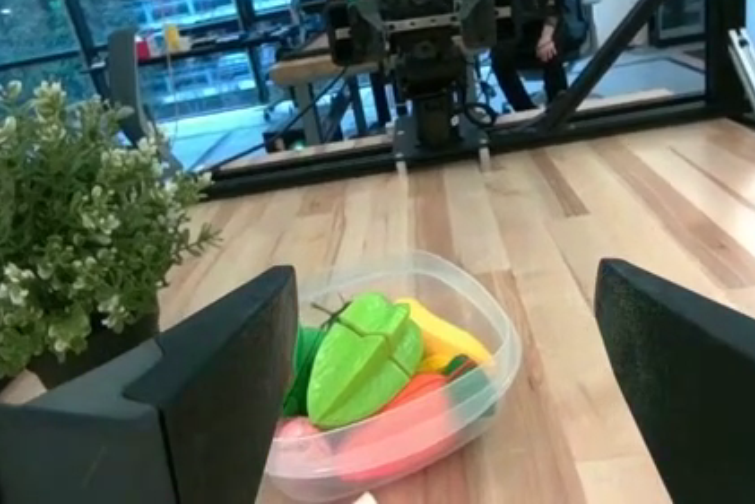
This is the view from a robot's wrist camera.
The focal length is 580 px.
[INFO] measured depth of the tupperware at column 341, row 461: 11 inches
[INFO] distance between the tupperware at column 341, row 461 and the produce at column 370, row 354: 2 inches
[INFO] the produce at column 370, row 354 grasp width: 2 inches
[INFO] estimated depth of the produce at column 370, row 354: 12 inches
